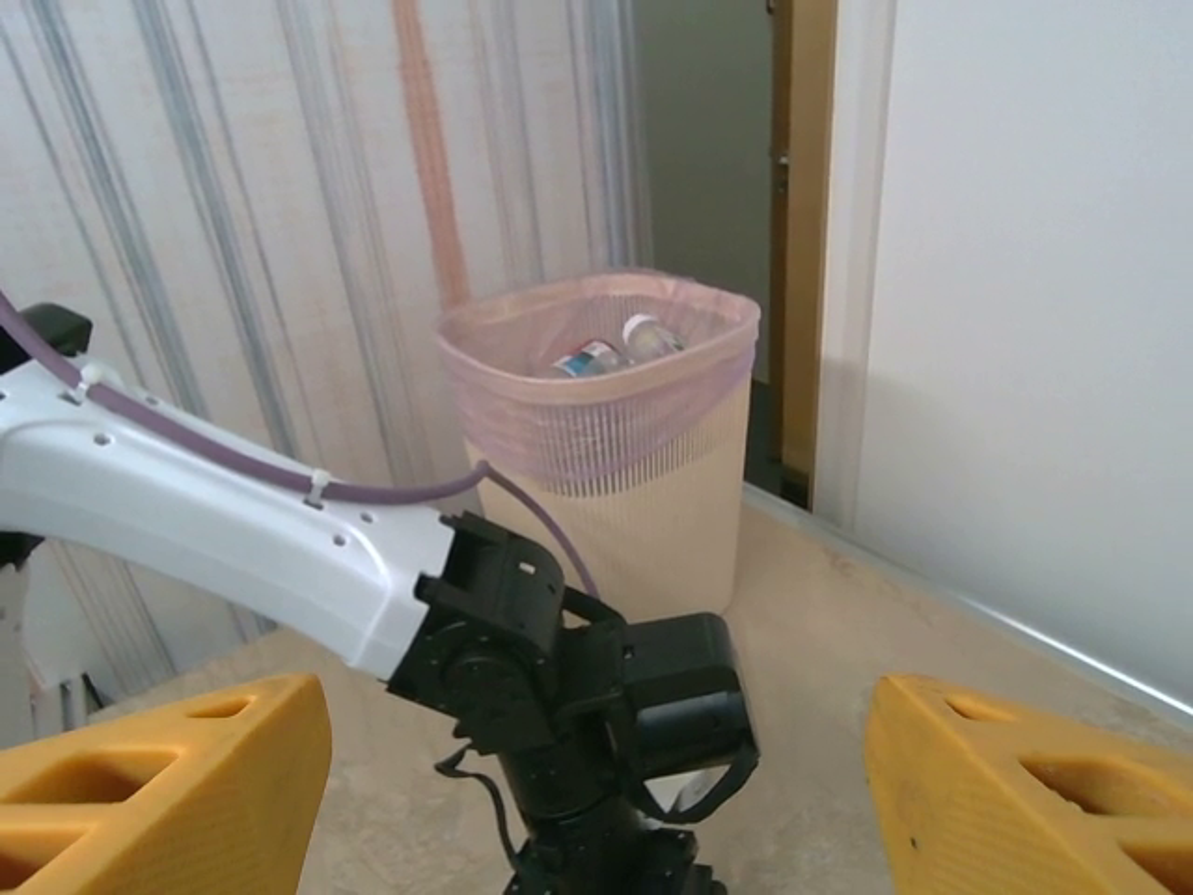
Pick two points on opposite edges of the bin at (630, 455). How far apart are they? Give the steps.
Physical size: about 24.2 cm
Edges: (465, 429), (743, 456)
Size in pixels = sqrt((743 - 465)^2 + (456 - 429)^2) = 279 px
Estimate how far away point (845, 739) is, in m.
0.585
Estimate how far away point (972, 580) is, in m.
0.801
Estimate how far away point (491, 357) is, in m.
0.718
